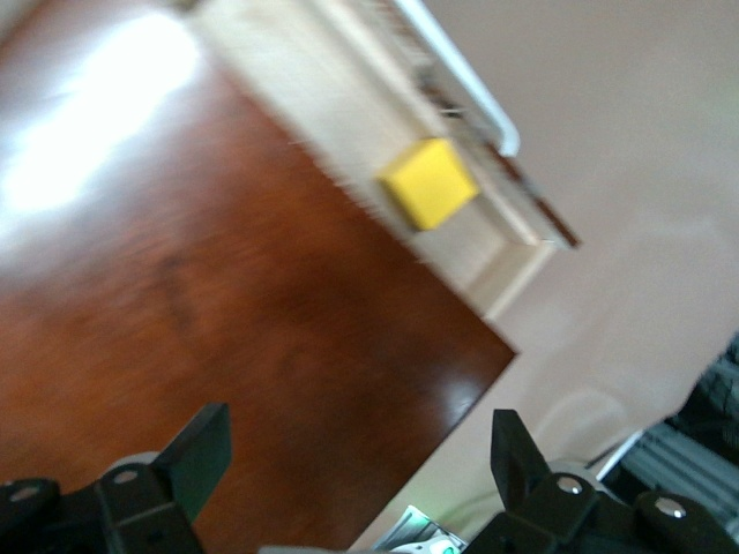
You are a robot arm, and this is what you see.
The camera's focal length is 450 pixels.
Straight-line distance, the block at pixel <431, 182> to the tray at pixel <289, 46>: 15.2 centimeters.
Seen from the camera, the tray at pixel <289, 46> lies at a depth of 33.9 centimeters.
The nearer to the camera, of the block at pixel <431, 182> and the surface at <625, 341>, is the block at pixel <431, 182>.
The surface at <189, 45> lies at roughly 22.4 centimeters from the camera.
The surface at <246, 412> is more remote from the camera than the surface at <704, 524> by 19.1 centimeters.
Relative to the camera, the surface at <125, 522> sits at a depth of 9.2 centimeters.
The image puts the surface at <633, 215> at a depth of 59.4 centimeters.
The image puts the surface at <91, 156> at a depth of 22.2 centimeters.
